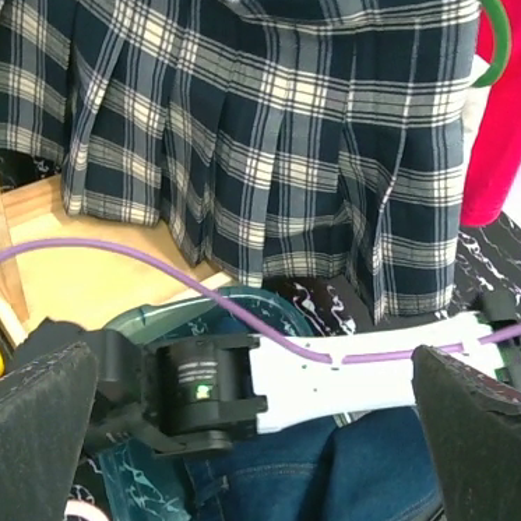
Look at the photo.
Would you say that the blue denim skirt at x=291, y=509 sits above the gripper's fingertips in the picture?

no

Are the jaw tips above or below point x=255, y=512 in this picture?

above

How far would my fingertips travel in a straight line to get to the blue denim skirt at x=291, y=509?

approximately 14.4 inches

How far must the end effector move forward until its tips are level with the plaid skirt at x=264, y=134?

approximately 13.8 inches

